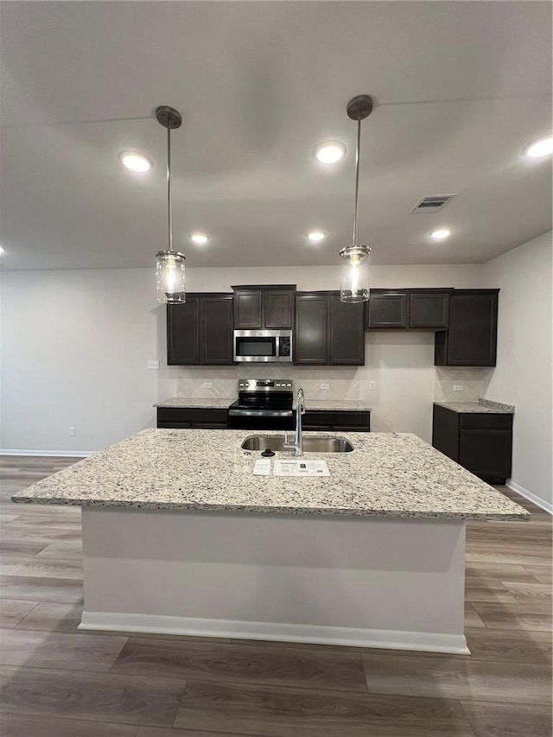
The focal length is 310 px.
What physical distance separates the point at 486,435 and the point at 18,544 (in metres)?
4.63

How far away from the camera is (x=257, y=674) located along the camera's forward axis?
1.44 metres

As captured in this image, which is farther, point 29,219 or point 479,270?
point 479,270

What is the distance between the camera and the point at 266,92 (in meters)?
1.44

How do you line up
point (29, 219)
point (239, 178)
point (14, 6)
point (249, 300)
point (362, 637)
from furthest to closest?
1. point (249, 300)
2. point (29, 219)
3. point (239, 178)
4. point (362, 637)
5. point (14, 6)

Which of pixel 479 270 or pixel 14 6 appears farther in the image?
pixel 479 270

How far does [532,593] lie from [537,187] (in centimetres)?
276

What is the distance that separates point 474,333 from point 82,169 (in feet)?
13.9

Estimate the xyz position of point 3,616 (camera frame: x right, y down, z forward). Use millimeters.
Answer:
(-1578, 1431, 1786)

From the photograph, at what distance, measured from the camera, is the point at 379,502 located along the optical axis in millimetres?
1277

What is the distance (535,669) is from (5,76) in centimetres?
368

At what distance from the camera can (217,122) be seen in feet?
5.34

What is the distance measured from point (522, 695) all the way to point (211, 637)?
1.45 meters

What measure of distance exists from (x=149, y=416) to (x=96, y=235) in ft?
7.95

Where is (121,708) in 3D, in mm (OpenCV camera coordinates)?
(-654, 1432, 1306)

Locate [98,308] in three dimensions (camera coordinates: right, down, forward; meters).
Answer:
(-2.57, -0.87, 4.48)

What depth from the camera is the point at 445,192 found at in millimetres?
2303

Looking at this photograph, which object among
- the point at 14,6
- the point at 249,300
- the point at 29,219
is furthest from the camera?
the point at 249,300

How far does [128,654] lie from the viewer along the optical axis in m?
1.53

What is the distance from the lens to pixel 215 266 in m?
4.31

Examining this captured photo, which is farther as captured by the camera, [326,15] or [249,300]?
[249,300]

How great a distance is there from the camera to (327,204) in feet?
8.16

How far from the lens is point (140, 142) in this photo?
1787 mm
